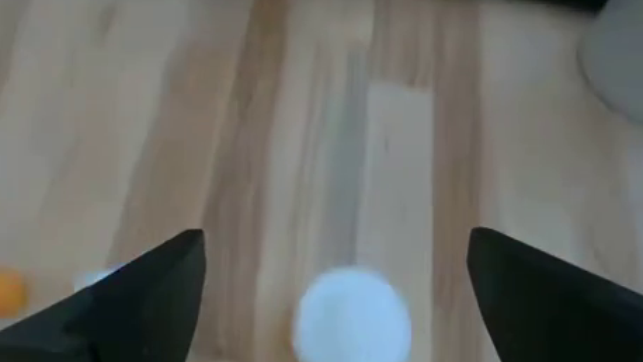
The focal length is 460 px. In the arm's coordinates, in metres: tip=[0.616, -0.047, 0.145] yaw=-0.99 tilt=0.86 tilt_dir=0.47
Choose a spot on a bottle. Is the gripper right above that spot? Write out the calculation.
Bottle: at (350, 323)
Spot straight below the gripper: (265, 335)
Offset right in the picture ≈ 0.026 m
Offset up in the picture ≈ -0.005 m, after correcting for the viewing angle (in raw pixels, the point is above the landing spot)
Picture right, in the arm's axes = (cos(yaw), sin(yaw)) = (cos(-0.99), sin(-0.99)) = (0.549, -0.836)
Picture up, in the arm's axes = (-sin(yaw), cos(yaw)) = (0.836, 0.549)
Move = offset right × picture right + offset up × picture up = 0.026 × (0.549, -0.836) + (-0.005) × (0.836, 0.549) = (0.010, -0.024) m
Target = tip + move = (0.616, -0.047) + (0.010, -0.024) = (0.626, -0.071) m
Length of the move = √(0.010² + (-0.024)²) = 0.026 m
Lined up (within 0.02 m)? 0.026 ≥ 0.02, so no
